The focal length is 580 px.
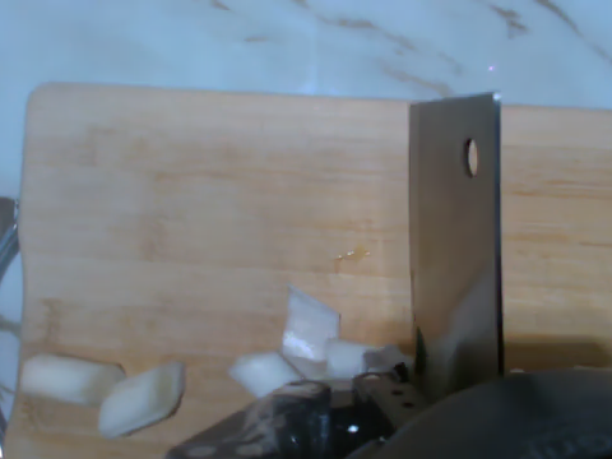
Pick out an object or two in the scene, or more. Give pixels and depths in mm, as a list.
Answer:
- scallion chunks [142,395]: 244 mm
- cutting board [199,218]: 260 mm

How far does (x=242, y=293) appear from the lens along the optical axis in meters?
0.26

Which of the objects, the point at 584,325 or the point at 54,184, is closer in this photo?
the point at 584,325

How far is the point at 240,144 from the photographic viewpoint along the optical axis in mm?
259

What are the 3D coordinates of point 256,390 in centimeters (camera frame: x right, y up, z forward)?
(-2.1, -6.9, 24.7)

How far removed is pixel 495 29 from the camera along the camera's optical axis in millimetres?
271

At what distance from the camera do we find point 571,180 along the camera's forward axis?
24.6cm

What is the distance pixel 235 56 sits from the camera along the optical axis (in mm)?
280

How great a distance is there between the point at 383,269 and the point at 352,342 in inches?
1.36

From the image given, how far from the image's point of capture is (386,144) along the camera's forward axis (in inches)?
9.98

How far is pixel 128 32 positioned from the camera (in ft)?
0.93

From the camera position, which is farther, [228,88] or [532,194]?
[228,88]

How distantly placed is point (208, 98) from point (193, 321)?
0.10m

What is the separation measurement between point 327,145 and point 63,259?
13.0 centimetres

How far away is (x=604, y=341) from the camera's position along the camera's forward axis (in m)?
0.24

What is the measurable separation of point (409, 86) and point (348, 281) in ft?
0.32

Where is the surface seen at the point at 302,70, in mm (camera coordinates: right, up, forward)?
(-1, 76, 277)
